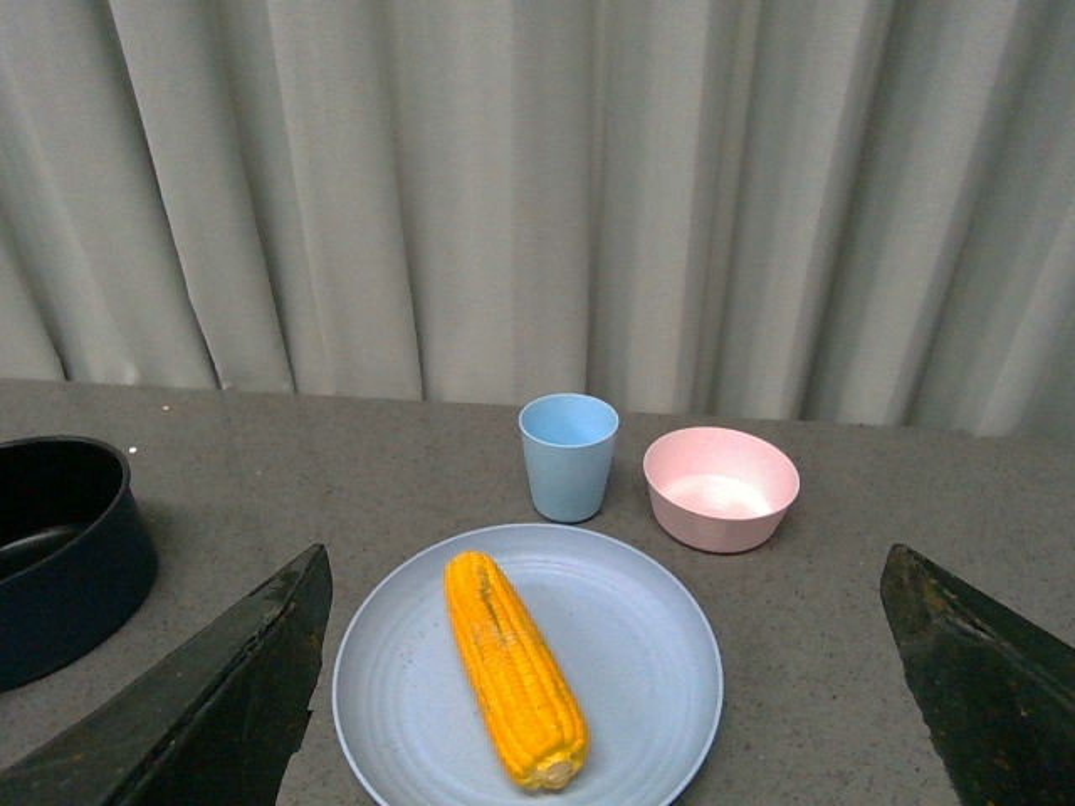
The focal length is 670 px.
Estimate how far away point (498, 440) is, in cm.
64.1
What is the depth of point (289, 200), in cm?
61.7
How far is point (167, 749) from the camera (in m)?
0.063
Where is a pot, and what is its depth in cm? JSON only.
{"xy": [59, 556], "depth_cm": 39.4}
